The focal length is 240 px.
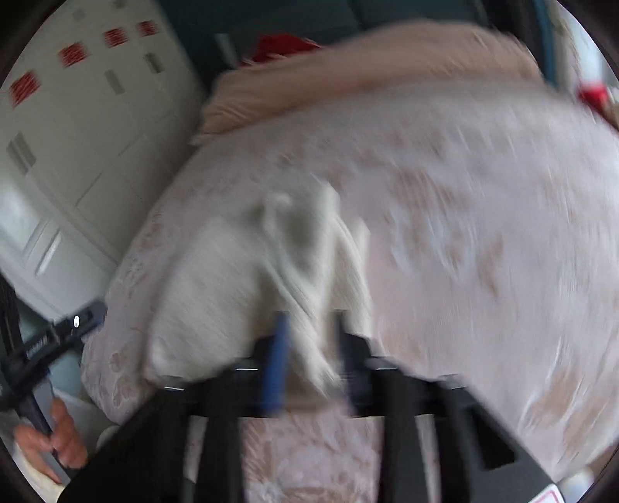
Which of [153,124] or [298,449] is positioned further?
[153,124]

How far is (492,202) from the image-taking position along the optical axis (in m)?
0.244

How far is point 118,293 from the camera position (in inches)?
16.29

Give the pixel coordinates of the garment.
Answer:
(240,279)

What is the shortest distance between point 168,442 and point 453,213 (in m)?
0.324

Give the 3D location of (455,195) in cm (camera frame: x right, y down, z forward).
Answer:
(19.3, -8.6, 27.2)

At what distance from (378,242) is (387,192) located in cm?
9.3

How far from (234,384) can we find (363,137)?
51.1 cm

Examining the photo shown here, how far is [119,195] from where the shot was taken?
38.28 inches

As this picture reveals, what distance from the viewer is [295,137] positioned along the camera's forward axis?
567 mm

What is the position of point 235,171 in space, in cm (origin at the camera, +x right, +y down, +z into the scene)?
(-18.8, -22.2, 55.2)

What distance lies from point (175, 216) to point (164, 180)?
106.2cm

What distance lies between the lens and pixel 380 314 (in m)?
0.216

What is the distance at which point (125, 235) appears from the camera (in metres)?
1.025

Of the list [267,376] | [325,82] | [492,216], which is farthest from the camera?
[325,82]

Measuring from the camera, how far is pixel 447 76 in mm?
651

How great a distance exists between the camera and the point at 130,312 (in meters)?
0.358

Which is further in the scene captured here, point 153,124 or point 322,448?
point 153,124
